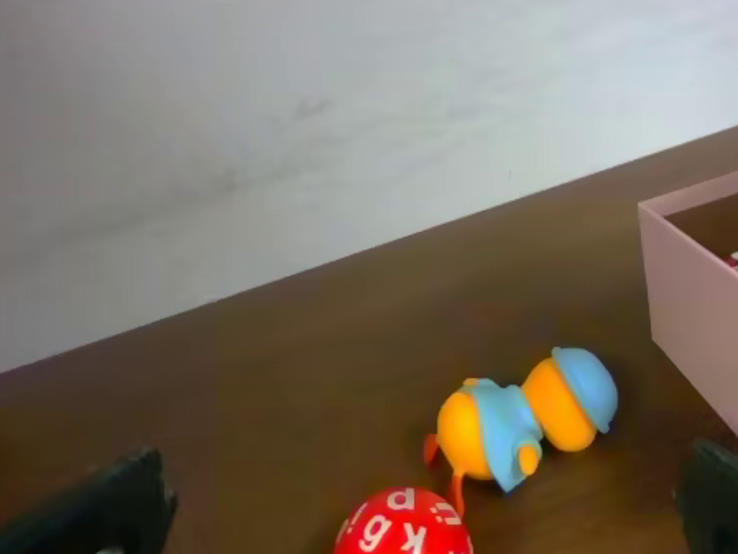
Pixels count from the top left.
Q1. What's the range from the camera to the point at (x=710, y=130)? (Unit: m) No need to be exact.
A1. Looks like 0.57 m.

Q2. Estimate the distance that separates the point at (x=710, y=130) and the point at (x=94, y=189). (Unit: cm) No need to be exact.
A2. The distance is about 69 cm.

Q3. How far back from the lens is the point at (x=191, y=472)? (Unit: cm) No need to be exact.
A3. 40 cm, roughly.

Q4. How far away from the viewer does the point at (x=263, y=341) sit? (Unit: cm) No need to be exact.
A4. That's 53 cm.

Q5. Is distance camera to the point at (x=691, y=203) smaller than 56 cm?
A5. Yes

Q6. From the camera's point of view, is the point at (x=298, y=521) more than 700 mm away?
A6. No

